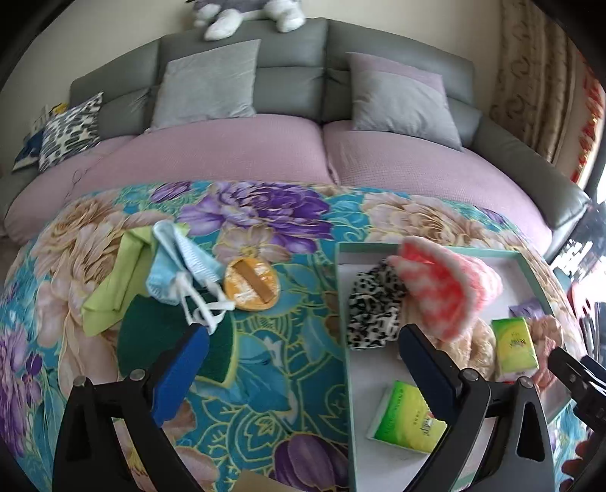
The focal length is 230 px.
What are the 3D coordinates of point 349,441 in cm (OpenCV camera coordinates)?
(3.1, 11.7, 11.4)

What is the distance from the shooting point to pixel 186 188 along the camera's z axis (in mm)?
330

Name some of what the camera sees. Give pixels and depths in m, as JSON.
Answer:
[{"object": "tray", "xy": [347, 341], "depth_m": 0.156}, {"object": "counter", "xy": [288, 363], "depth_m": 0.169}, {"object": "face mask", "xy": [178, 265], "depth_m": 0.179}]

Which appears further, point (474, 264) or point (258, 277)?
point (258, 277)

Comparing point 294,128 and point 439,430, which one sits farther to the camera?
point 294,128

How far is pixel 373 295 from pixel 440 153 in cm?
59.6

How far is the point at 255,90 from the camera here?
66.8 cm

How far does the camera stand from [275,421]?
0.453 feet

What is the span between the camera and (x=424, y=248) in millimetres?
170

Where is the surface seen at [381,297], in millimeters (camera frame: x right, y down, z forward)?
(65, 30, 181)

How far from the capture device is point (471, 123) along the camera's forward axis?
0.717 meters

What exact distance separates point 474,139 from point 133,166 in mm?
1288

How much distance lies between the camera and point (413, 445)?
0.345 feet

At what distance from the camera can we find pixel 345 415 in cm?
14.3

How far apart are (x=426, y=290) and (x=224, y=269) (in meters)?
0.170

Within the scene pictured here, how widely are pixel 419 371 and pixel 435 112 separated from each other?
84.2 centimetres

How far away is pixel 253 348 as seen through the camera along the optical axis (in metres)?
0.174

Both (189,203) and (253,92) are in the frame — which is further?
(253,92)
